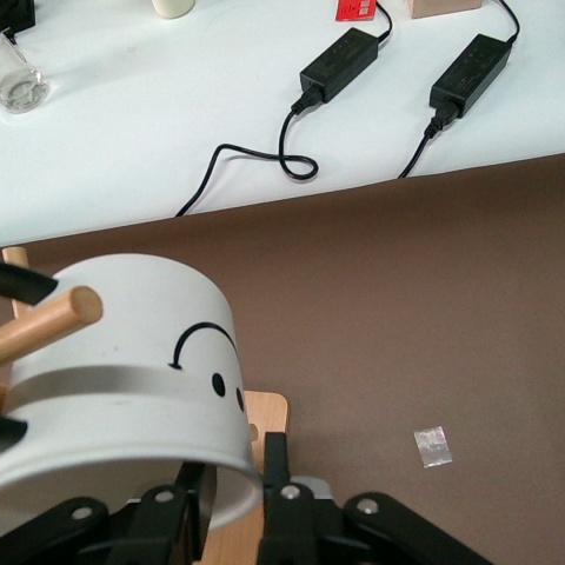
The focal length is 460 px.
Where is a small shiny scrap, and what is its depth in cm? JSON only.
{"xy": [430, 445], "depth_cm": 38.3}
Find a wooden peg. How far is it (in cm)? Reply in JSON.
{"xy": [22, 334], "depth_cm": 11.1}
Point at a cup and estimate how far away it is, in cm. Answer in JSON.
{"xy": [123, 366], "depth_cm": 13.5}
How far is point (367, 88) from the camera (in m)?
0.595
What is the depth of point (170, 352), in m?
0.145
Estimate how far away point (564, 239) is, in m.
0.447
